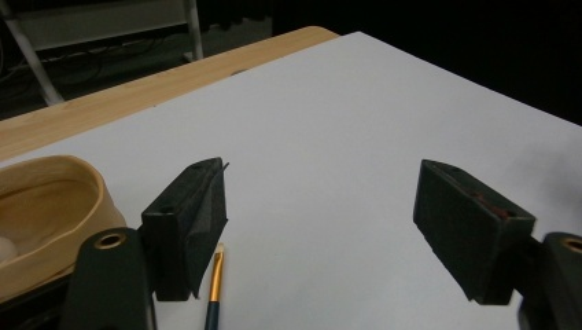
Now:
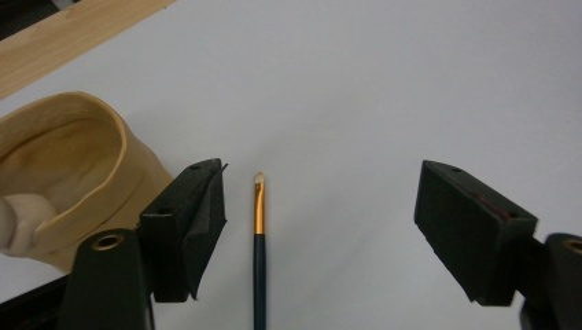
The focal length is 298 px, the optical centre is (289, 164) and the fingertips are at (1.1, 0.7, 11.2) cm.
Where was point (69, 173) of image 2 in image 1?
[33, 234]
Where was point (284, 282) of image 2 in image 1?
out of view
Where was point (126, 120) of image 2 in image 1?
[106, 183]
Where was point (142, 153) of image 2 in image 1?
[113, 212]
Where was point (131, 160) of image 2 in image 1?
[103, 212]
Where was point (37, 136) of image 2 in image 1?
[14, 193]
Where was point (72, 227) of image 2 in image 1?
[27, 272]
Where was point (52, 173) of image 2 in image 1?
[16, 233]
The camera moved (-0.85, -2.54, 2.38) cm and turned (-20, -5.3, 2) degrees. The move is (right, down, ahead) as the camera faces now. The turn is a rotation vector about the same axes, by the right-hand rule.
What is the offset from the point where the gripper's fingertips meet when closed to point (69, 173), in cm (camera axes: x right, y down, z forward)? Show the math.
Same point in image 1: (33, 234)
Lens distortion: small
Without the rotation = (33, 234) rotated by (20, 5.3, -2) degrees = (83, 135)
Parallax in y = 135 - 173 = -38 px
Pixels from centre = 135 - 164 = -29 px
Depth = (focal length * move down - pixels from centre * move ahead) / parallax = (298 * (-2.54) - (-29) * 2.38) / (-38) = (-756.92 - (-69.02)) / (-38) = -687.9 / (-38) = 18.1 cm
Right of the camera ≈ -13.6 cm
Down from the camera ≈ 0.6 cm
From the fingertips = (right, down, depth) - fingertips = (-13.6, 0.6, 18.1) - (1.1, 0.7, 11.2) = (-14.7, -0.1, 6.9) cm
Between the fingers? no
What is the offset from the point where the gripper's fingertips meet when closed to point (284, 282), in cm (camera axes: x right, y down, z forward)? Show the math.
Same point in image 1: out of view, so can't triangulate
Depth ≈ 18.0 cm
Right of the camera = (x - centre x) * depth / focal length = (284 - 289) * 18.0 / 298 = -0.3 cm
Down from the camera = (y - centre y) * depth / focal length = (282 - 164) * 18.0 / 298 = 7.1 cm
From the fingertips = (right, down, depth) - fingertips = (-0.3, 7.1, 18.0) - (1.1, 0.7, 11.2) = (-1.4, 6.4, 6.8) cm
Between the fingers? no
